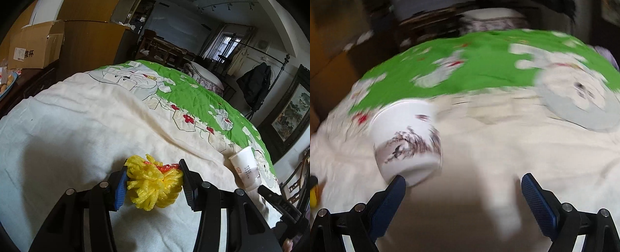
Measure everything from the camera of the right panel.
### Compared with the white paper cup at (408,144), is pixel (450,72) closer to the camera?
no

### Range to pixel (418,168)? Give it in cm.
12.3 cm

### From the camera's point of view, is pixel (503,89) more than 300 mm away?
no

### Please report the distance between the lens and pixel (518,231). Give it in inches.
3.6 in

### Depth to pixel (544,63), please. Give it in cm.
27.0 cm

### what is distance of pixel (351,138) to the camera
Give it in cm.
21.5 cm

